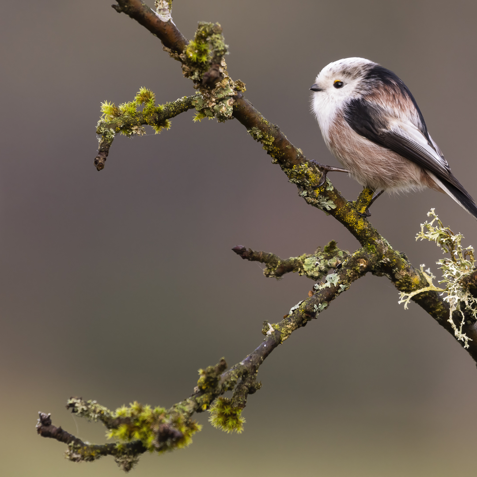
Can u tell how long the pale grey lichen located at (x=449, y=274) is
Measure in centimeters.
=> 5.1cm
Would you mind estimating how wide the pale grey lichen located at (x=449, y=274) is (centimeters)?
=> 2.8cm
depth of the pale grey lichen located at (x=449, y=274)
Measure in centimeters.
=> 21.9cm
